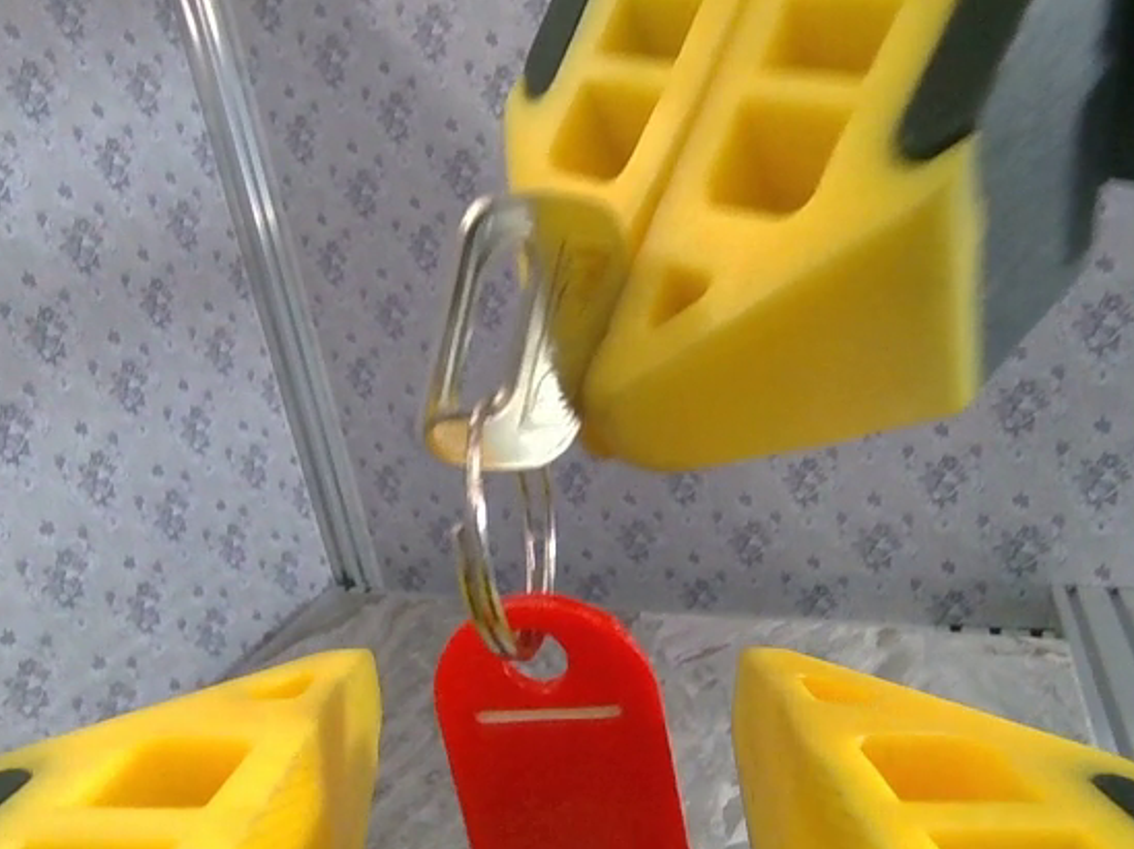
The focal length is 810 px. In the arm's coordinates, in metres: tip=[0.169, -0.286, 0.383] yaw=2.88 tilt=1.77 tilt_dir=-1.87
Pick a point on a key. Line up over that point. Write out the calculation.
Key: pixel (538, 360)
Going straight down, the gripper lands at: (557, 708)
Offset right in the image ~ 0.006 m (measured in the arm's xy plane; from this camera angle, the point appears left of the landing spot)
Offset up in the image ~ -0.011 m (measured in the arm's xy plane; from this camera angle, the point appears above the landing spot)
Image right, in the arm's axes = (cos(yaw), sin(yaw)) = (cos(2.88), sin(2.88)) = (-0.966, 0.259)
Image up, in the arm's axes = (-sin(yaw), cos(yaw)) = (-0.259, -0.966)
Move = offset right * image right + offset up * image up = 0.006 * (-0.966, 0.259) + (-0.011) * (-0.259, -0.966) = (-0.003, 0.012) m
Goal = tip + move = (0.169, -0.286) + (-0.003, 0.012) = (0.166, -0.274) m
Length of the move = sqrt((-0.003)**2 + 0.012**2) = 0.012 m
Lined up before moving (within 0.02 m)? 0.012 < 0.02, so yes
